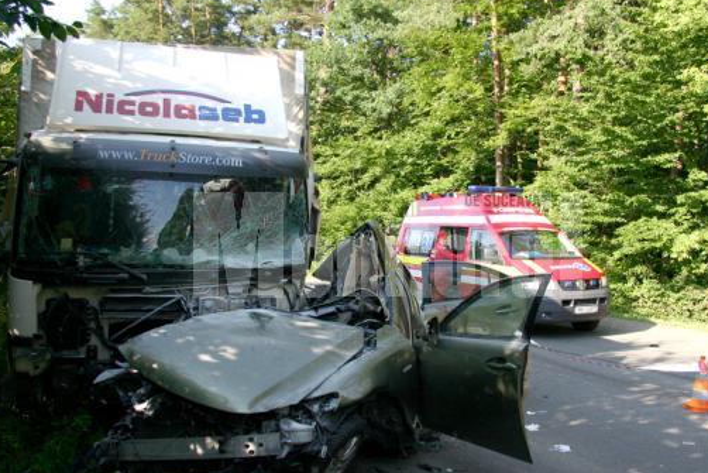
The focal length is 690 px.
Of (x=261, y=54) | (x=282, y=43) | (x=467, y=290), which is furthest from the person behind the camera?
(x=282, y=43)

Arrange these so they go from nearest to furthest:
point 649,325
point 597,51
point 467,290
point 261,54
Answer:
point 261,54
point 467,290
point 649,325
point 597,51

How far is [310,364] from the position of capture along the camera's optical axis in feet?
13.8

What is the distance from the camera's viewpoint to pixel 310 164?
757cm

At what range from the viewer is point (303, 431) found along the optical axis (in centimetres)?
387

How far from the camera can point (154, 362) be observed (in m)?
4.17

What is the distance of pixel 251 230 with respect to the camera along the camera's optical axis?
6.11 m

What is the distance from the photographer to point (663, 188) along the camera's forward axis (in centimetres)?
1594

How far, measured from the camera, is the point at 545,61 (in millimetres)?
21192

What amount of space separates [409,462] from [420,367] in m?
0.82

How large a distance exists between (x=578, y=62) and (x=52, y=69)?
654 inches

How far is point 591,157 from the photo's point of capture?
54.9ft

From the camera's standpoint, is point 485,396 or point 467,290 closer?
point 485,396

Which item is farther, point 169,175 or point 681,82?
point 681,82

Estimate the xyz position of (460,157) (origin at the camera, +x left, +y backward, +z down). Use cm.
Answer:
(-387, -2475, -286)

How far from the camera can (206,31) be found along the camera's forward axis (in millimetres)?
43630

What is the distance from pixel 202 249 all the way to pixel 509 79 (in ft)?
63.9

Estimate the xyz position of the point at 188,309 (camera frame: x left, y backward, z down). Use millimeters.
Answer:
(1298, -5453, 577)

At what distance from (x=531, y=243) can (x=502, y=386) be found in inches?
338

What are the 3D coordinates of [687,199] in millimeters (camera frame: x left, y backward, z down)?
(-7340, -14755, -808)

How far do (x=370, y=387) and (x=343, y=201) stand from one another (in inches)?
1035

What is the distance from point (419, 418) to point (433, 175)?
2298cm
